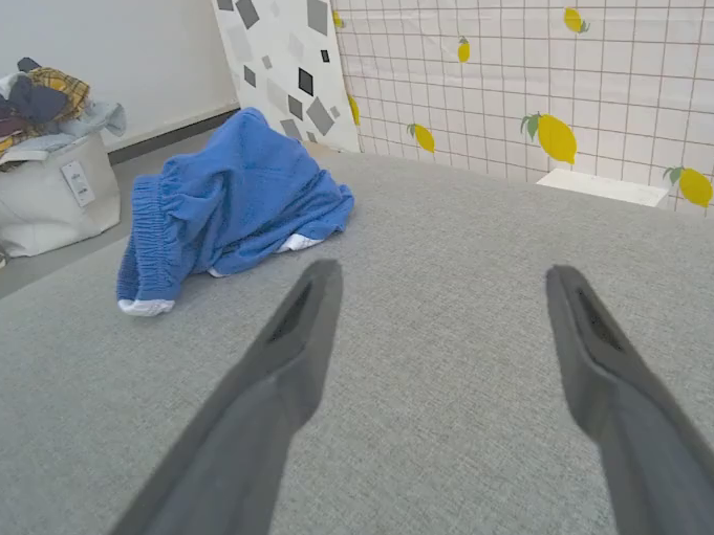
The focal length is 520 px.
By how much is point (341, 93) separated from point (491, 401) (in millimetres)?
1158

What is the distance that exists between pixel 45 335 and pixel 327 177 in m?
0.224

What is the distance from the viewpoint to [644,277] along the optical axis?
29.5 centimetres

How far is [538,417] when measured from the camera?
229mm

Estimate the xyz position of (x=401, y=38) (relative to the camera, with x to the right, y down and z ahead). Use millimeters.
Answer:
(93, -484, 1060)

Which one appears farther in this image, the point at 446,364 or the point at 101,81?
the point at 101,81

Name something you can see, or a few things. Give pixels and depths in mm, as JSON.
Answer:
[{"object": "lemon-patterned wall", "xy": [696, 44], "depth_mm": 672}, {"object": "garment", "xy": [223, 207], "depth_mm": 358}]

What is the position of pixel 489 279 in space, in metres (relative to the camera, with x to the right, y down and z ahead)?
(0.084, 0.008, 0.320)

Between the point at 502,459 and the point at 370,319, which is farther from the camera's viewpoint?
the point at 370,319

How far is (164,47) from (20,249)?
2.759 ft

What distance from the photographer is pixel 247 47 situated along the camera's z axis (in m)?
1.475

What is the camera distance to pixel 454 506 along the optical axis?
20.6 centimetres

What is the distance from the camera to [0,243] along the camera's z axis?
1416 mm

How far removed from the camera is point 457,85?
1016 millimetres

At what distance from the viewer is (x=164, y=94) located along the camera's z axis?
187.8 centimetres

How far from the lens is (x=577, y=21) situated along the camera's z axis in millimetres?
779

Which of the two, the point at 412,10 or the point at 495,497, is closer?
the point at 495,497

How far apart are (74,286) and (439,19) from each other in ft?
2.691
